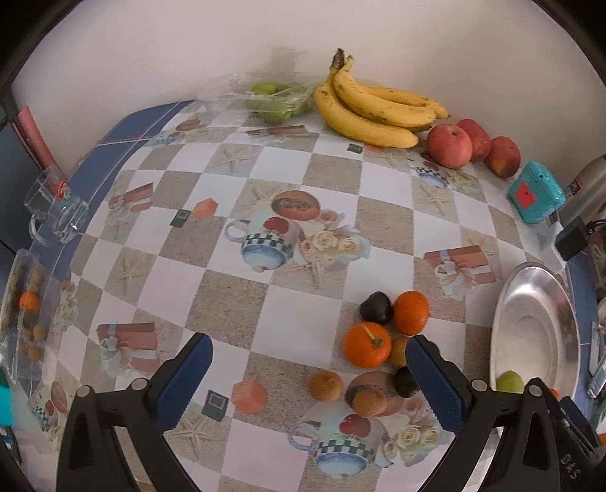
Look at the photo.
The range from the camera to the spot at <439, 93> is 28.1 cm.
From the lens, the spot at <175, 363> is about 7.5 cm away.
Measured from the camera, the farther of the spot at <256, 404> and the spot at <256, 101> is the spot at <256, 101>.
